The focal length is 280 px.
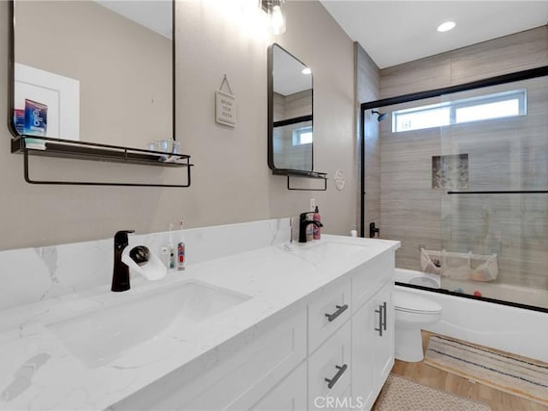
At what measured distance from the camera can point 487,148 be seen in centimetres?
256

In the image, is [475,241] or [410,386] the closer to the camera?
[410,386]

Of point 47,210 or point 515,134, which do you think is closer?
point 47,210

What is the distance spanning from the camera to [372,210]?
9.90 ft

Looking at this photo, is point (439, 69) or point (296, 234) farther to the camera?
point (439, 69)

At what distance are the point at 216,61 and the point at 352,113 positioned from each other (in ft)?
5.51

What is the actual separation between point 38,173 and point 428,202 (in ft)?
10.5

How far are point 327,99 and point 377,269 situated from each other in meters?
1.39

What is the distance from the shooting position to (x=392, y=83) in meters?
3.17

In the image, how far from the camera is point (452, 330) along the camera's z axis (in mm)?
2299

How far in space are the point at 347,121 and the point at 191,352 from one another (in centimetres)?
240

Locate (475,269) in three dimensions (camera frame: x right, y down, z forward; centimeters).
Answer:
(178, 57, 253)

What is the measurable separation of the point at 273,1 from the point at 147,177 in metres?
1.25

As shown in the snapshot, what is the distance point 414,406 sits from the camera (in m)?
1.54

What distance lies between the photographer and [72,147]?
77 centimetres

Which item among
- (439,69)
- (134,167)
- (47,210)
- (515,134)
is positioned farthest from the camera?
(439,69)

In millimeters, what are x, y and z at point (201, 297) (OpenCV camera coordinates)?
(-236, 300, 902)

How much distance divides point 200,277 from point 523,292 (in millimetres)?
2704

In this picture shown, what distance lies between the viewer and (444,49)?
2.80m

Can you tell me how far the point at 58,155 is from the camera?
776 millimetres

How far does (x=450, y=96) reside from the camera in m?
2.54

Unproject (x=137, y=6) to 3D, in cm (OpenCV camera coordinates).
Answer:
(-48, -70, 96)

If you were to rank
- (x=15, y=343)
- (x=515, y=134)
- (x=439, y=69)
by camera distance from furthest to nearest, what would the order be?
(x=439, y=69)
(x=515, y=134)
(x=15, y=343)
